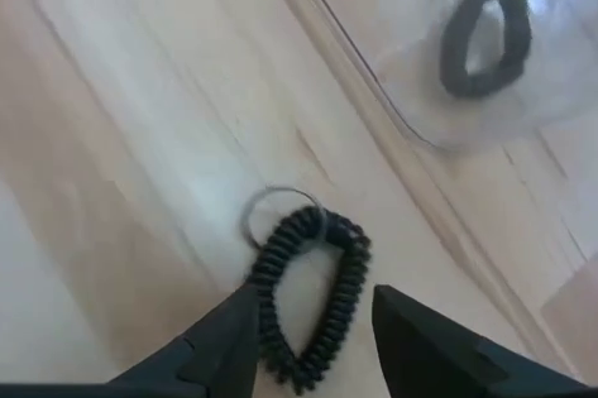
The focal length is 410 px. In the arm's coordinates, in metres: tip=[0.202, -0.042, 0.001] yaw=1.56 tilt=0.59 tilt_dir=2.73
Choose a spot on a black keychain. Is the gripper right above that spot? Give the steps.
Black keychain: pixel (311, 298)
Where the gripper would land: (296, 299)
Offset right in the image ≈ 0.005 m
Offset up in the image ≈ 0.000 m
Image right, in the arm's axes = (cos(yaw), sin(yaw)) = (cos(1.56), sin(1.56)) = (0.011, 1.000)
Image up, in the arm's axes = (-sin(yaw), cos(yaw)) = (-1.000, 0.011)
Move = offset right * image right + offset up * image up = 0.005 * (0.011, 1.000) + 0.000 * (-1.000, 0.011) = (0.000, 0.005) m
Goal = tip + move = (0.202, -0.042) + (0.000, 0.005) = (0.202, -0.037) m
Length of the move = sqrt(0.000^2 + 0.005^2) = 0.005 m
Lined up (within 0.02 m)? 0.005 < 0.02, so yes
